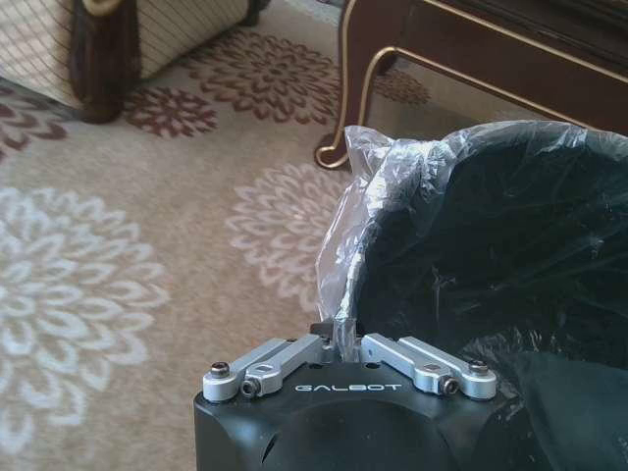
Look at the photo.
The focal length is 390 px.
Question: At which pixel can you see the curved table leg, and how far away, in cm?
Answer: column 350, row 97, 82.4 cm

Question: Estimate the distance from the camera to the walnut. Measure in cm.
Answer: No walnut in view, so I can't say.

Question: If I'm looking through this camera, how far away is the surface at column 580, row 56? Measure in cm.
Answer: It's 65.8 cm away.

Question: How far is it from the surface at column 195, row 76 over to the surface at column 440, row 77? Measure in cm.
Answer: It comes to 103.1 cm.

